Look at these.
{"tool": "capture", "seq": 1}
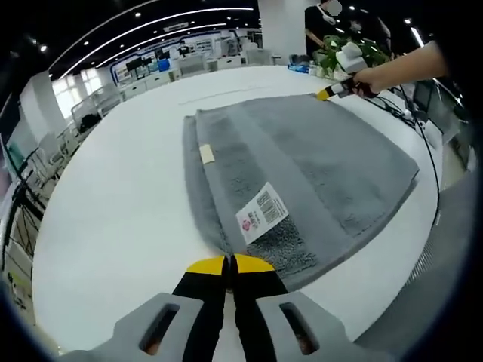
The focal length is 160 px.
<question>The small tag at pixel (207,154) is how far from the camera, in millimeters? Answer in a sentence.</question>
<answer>Its depth is about 217 mm.</answer>
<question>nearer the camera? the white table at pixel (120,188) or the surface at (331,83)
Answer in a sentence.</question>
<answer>That would be the white table at pixel (120,188).</answer>
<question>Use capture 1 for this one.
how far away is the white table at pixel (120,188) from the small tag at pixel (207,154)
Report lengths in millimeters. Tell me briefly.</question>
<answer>About 145 mm, straight-line.</answer>
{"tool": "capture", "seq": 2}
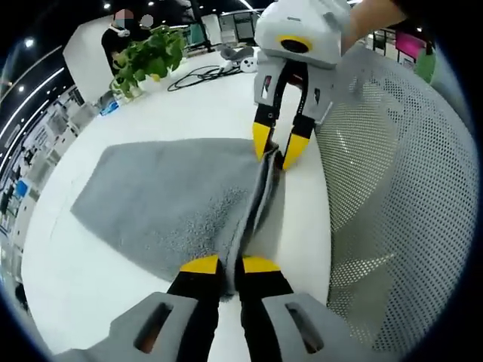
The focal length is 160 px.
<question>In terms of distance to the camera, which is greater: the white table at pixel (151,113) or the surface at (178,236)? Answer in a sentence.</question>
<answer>The white table at pixel (151,113) is more distant.</answer>
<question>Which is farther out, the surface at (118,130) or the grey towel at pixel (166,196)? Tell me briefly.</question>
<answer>Farther: the surface at (118,130)</answer>
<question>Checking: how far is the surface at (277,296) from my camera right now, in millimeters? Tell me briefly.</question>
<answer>Maybe 57 mm.</answer>
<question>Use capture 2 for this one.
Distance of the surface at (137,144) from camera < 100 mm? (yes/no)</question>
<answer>no</answer>
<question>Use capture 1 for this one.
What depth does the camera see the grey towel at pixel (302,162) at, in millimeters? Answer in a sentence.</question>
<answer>I'd estimate 184 mm.</answer>
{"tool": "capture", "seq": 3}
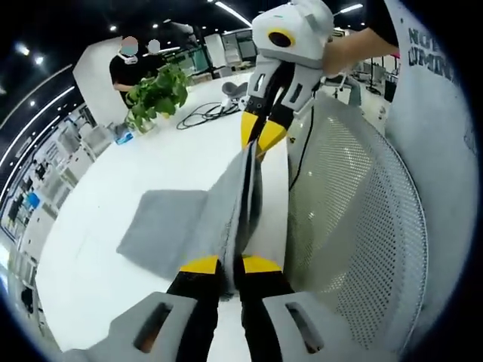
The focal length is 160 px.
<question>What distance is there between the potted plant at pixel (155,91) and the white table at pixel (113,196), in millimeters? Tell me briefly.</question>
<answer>About 475 mm apart.</answer>
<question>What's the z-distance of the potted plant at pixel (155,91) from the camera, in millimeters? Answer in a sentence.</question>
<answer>Its depth is about 554 mm.</answer>
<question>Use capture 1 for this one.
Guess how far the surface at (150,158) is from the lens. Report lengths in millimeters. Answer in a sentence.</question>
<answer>The camera is 238 mm from the surface at (150,158).</answer>
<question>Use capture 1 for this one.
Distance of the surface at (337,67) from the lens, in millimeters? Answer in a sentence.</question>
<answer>The surface at (337,67) sits about 477 mm away.</answer>
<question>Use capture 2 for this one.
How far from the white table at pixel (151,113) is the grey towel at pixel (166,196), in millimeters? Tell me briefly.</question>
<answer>Somewhere around 347 mm.</answer>
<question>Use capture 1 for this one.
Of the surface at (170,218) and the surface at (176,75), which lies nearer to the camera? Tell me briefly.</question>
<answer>Looks like the surface at (170,218).</answer>
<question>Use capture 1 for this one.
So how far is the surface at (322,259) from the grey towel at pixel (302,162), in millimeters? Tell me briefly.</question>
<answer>Straight line: 117 mm.</answer>
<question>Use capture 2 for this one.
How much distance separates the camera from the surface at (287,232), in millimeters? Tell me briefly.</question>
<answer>146 mm or so.</answer>
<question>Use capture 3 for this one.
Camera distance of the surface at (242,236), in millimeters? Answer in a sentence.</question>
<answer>It's roughly 120 mm from the lens.</answer>
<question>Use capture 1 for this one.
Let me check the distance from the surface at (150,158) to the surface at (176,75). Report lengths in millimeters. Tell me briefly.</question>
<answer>Straight line: 2697 mm.</answer>
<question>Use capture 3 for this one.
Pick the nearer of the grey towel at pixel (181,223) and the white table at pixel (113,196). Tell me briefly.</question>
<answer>Going with the grey towel.</answer>
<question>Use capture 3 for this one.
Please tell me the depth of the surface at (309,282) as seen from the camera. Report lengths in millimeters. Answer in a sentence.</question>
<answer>It's 168 mm away.</answer>
